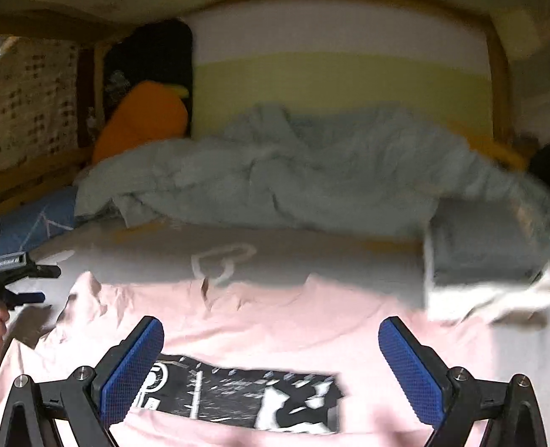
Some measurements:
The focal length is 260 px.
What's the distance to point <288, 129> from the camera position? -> approximately 88.6 cm
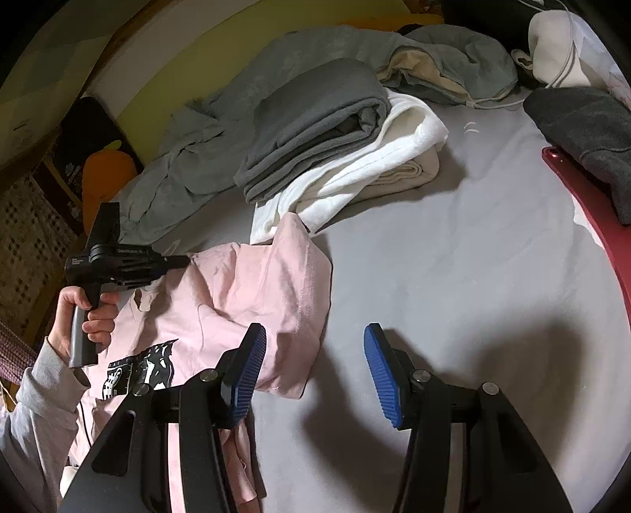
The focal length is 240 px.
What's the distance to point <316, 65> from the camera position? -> approximately 43.9 cm
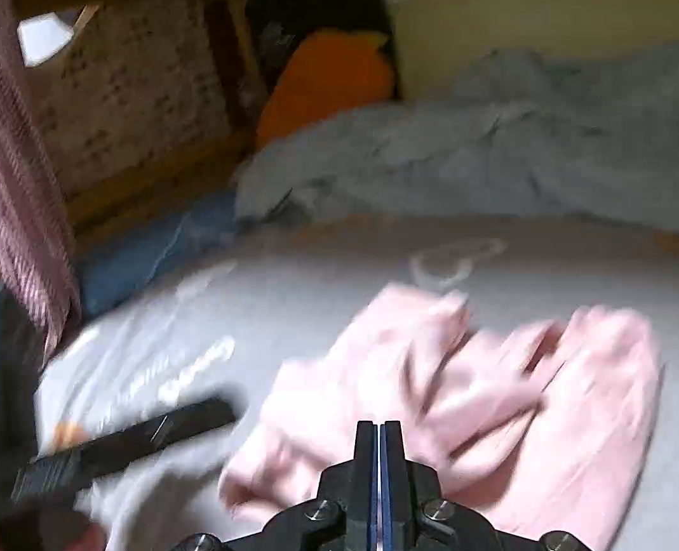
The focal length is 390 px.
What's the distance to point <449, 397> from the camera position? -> approximately 16.6 cm
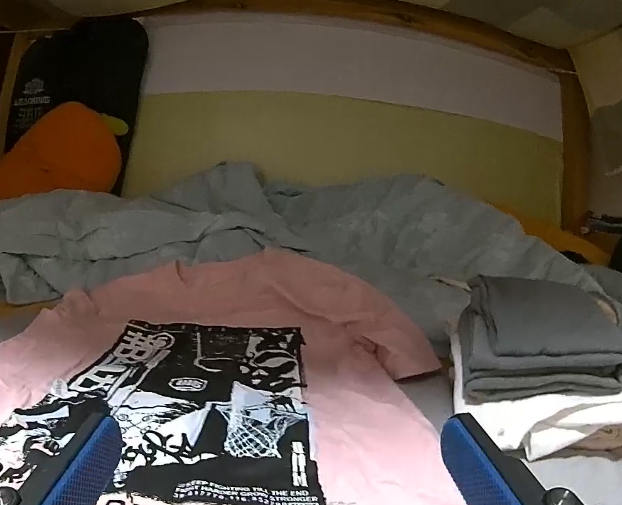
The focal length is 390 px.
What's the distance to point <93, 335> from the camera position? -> approximately 42.7 cm
